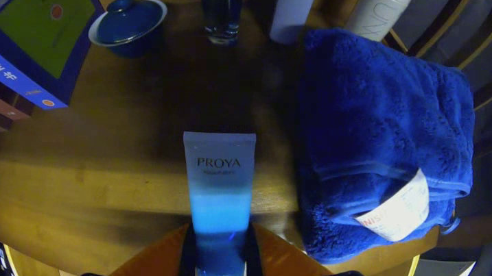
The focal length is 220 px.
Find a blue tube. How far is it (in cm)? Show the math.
Location: (219, 192)
Edges: (191, 215), (249, 216)
Apparent size = sqrt((249 - 191)^2 + (216 - 215)^2) = 58 px
Real size ≈ 3.1 cm
Depth = focal length * real size / apparent size = 220 * 3.1 / 58 = 11.8 cm
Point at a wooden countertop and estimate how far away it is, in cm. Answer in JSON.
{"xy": [101, 172], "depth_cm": 17.1}
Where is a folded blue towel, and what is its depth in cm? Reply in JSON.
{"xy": [382, 137], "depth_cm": 10.1}
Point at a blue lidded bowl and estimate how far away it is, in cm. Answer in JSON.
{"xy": [127, 24], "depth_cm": 16.2}
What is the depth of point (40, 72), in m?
0.14
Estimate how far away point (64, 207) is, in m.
0.16
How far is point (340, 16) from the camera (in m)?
0.23
